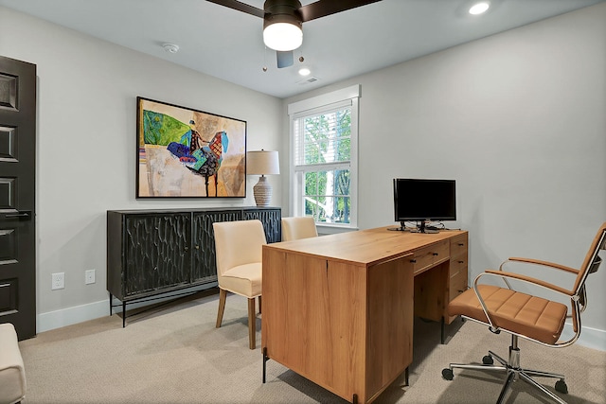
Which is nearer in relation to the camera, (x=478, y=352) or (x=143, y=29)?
(x=478, y=352)

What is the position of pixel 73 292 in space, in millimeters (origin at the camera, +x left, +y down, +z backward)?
(1981, 784, -2709)

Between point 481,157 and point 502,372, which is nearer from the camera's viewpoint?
point 502,372

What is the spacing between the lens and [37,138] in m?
2.48

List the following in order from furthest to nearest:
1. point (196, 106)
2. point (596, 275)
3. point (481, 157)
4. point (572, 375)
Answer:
point (196, 106) → point (481, 157) → point (596, 275) → point (572, 375)

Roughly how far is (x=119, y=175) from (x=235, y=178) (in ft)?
4.14

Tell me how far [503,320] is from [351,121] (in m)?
2.63

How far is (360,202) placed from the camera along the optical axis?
144 inches

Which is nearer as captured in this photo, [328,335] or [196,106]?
[328,335]

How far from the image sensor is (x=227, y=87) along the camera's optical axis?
3803 millimetres

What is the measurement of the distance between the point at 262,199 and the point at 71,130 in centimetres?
194

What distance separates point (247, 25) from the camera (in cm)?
257

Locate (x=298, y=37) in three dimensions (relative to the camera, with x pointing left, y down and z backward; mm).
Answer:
(24, -931, -1774)

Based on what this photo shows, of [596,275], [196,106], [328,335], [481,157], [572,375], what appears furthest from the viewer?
[196,106]

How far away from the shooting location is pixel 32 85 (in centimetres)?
239

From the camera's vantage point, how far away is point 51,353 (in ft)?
7.16

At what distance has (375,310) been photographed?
1467 millimetres

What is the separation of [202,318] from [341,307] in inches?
71.4

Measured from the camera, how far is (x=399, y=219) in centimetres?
265

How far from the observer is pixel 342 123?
12.7 ft

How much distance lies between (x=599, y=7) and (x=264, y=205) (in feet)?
11.0

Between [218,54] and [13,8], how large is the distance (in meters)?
1.52

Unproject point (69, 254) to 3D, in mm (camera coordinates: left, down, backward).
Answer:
(1991, 452, -2678)
